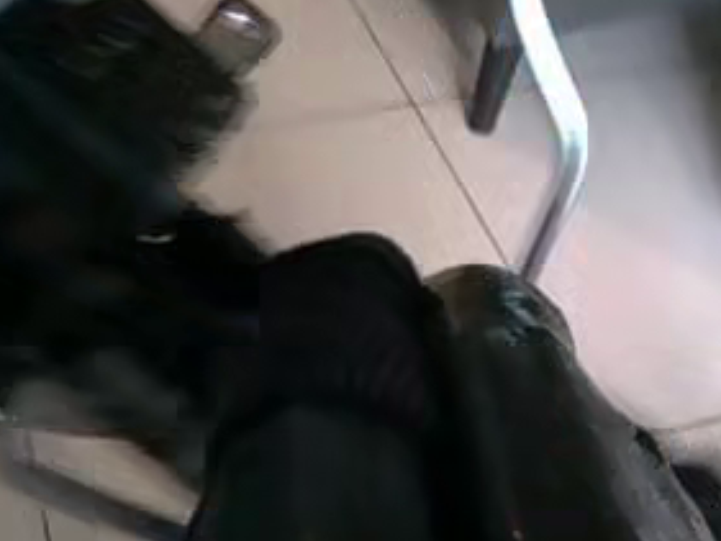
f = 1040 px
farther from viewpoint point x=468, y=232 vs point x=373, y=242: point x=468, y=232
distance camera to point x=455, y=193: 46.5 inches
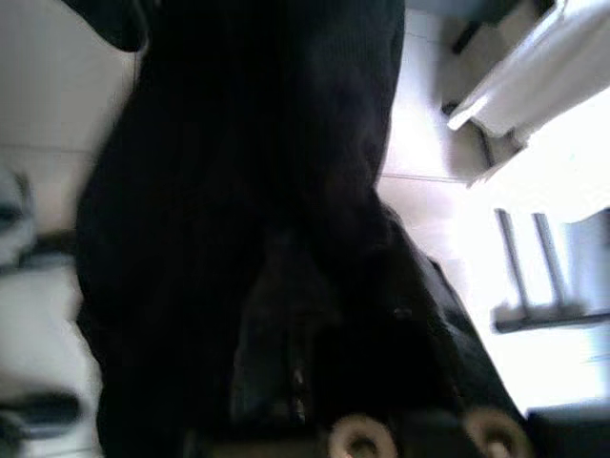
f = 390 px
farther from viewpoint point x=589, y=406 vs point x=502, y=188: point x=502, y=188
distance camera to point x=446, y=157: 40.7 inches
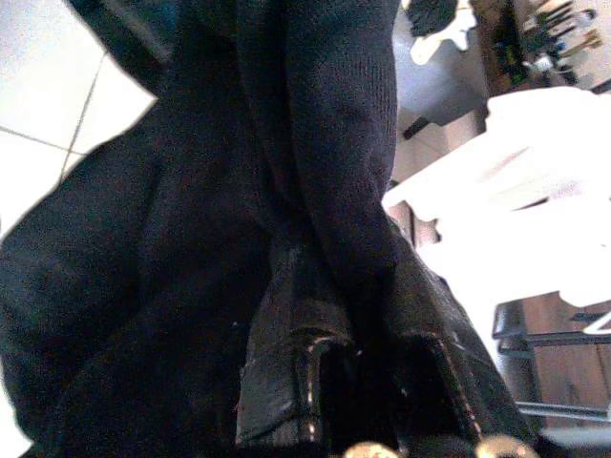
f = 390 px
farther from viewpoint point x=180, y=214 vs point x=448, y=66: point x=448, y=66
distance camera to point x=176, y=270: 4.5 inches
